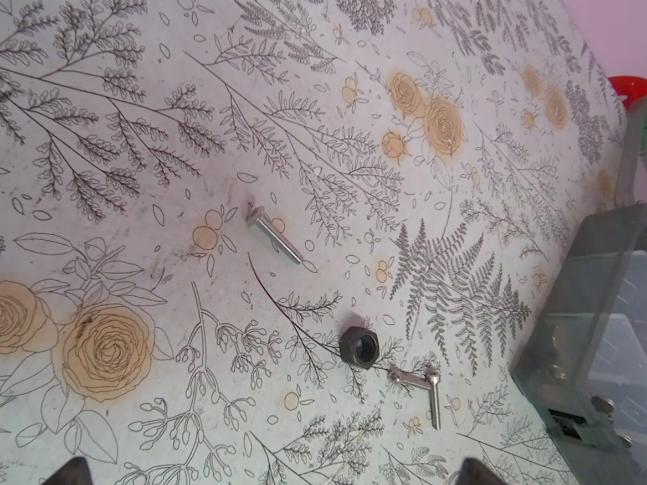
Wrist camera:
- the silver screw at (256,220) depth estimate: 193 mm
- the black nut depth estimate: 220 mm
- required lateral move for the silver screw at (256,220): left
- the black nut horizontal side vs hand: right
